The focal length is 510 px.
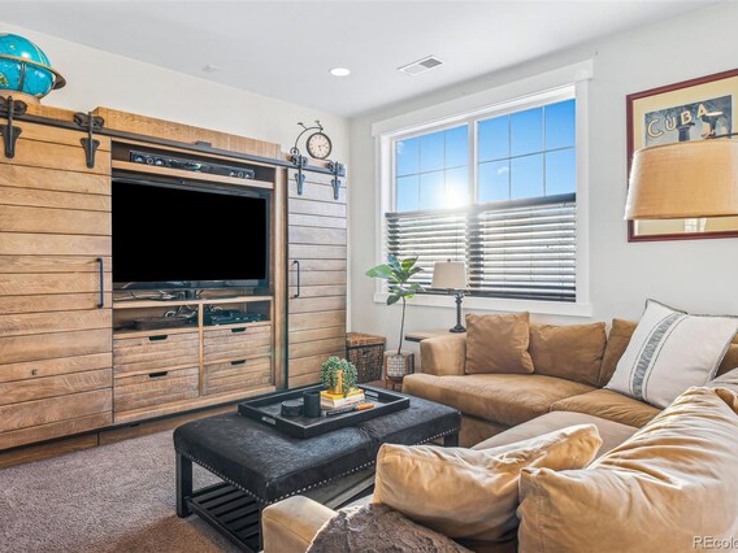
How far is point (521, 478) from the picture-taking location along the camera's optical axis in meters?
0.85

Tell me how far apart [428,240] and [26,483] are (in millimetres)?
3457

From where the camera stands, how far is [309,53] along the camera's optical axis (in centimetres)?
371

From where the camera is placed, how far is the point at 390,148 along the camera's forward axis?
5.09 meters

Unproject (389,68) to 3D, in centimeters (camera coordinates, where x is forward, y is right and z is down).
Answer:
(396, 16, -163)

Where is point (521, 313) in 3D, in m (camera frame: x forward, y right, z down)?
(3.55, 1.06, 0.26)

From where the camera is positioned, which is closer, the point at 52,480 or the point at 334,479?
the point at 334,479

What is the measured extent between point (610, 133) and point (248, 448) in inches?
121

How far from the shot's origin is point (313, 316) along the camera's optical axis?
4.51m

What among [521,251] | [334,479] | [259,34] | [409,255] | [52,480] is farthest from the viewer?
[409,255]

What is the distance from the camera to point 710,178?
159 centimetres

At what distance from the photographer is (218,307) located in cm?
430

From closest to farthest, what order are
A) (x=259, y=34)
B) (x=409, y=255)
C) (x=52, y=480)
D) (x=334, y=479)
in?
(x=334, y=479) → (x=52, y=480) → (x=259, y=34) → (x=409, y=255)

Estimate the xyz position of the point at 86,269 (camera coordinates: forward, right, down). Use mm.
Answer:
(3195, -1796, -45)

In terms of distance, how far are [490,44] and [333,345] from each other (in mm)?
2787

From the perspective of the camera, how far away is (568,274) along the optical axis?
3785 mm

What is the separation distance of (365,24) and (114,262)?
230cm

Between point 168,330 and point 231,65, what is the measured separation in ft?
6.82

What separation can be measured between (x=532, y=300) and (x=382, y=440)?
2171 millimetres

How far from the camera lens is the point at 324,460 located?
6.33 feet

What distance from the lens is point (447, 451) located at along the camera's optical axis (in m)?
1.07

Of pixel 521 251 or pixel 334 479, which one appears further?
pixel 521 251

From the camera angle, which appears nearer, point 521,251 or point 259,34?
point 259,34
